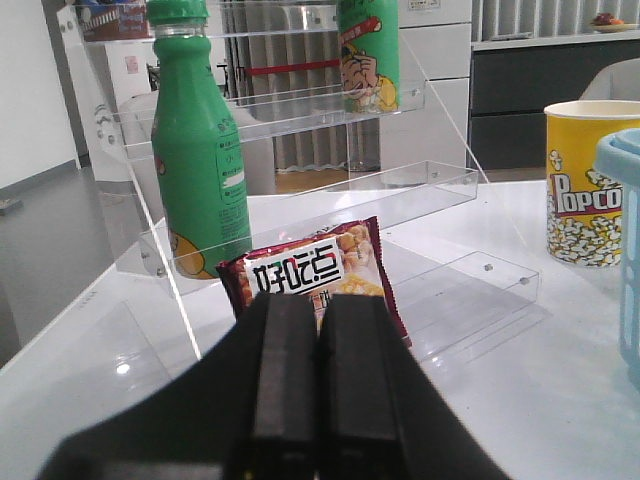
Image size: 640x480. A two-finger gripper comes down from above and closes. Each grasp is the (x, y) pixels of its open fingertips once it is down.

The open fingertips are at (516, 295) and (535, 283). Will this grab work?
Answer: Yes

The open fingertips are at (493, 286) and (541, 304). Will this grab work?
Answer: No

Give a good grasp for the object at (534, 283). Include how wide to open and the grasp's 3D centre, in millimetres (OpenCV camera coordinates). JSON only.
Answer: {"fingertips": [[507, 298], [553, 284]], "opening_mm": 61, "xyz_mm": [222, 78, 522]}

